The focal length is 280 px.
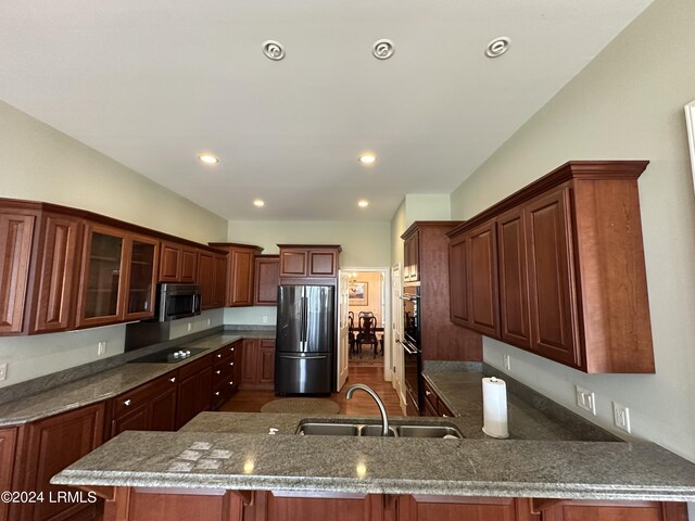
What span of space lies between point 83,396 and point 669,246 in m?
3.65

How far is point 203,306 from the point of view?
4.13 m

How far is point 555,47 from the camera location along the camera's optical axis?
1475 mm

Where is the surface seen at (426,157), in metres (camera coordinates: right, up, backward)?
(0.77, 1.01, -2.75)

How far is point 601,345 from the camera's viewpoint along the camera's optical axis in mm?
1189

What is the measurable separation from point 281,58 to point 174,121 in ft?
3.78

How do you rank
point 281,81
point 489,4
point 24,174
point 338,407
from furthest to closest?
point 338,407
point 24,174
point 281,81
point 489,4

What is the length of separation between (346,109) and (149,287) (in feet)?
8.93

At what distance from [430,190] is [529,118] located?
5.27 ft

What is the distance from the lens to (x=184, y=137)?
2422 millimetres

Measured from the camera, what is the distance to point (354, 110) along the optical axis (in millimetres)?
2029

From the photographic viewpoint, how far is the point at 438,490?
97 centimetres

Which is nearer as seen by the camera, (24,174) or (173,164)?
(24,174)

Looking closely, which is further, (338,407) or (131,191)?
(338,407)

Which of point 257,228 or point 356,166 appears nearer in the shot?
point 356,166

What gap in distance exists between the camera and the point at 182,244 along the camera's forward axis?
360cm

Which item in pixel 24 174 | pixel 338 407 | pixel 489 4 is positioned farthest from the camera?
pixel 338 407

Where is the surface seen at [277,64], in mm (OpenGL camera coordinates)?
(-404, 1130, -1620)

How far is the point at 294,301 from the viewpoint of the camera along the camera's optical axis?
461 centimetres

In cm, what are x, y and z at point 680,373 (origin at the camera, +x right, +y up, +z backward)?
(133, -45, -112)

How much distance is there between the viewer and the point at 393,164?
2.91 meters

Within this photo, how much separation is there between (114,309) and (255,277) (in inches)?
109

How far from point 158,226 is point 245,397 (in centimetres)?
292
